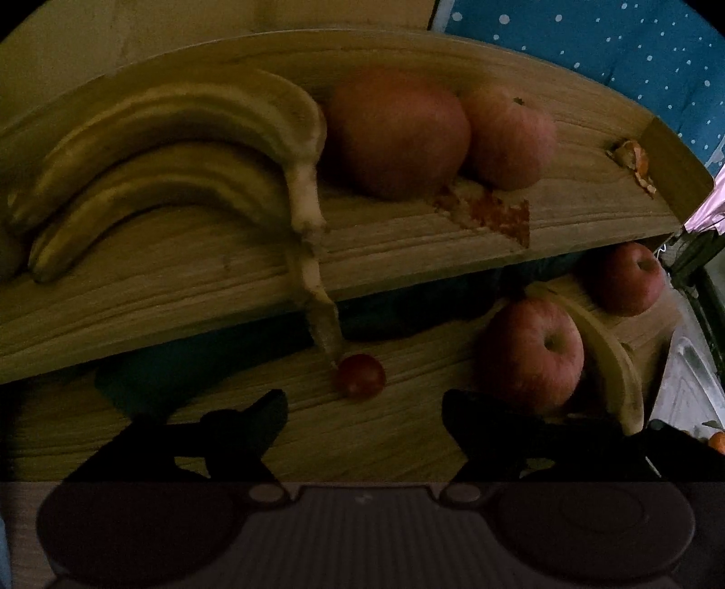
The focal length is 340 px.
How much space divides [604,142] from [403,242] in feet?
0.91

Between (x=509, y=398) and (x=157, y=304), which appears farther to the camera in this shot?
(x=509, y=398)

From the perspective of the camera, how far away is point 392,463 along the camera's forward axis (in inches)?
6.61

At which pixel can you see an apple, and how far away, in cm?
(530, 354), 15.3 cm

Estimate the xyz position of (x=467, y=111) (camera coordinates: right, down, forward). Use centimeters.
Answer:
(5.1, -10.2, 14.1)

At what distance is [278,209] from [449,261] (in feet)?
0.26

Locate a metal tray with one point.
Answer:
(689,385)

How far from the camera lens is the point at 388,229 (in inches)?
5.96

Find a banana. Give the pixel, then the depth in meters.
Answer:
[603, 354], 0.168 meters

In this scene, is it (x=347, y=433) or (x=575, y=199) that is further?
(x=575, y=199)

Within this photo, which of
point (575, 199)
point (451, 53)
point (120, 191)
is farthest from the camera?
point (575, 199)

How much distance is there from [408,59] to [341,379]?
0.18m

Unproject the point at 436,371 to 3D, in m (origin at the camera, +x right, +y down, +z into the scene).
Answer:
(0.042, 0.034, 0.195)

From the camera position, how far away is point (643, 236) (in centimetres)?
21.1

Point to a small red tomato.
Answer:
(361, 376)

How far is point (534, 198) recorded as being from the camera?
183 millimetres

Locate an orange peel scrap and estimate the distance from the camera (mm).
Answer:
[635,159], 233 mm

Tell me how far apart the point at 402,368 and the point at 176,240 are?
0.14 m

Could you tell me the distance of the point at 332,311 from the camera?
12.0cm

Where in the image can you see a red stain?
(490,213)

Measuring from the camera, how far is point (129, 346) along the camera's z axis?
0.383 feet

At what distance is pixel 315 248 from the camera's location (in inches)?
4.53

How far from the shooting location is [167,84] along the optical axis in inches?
3.67
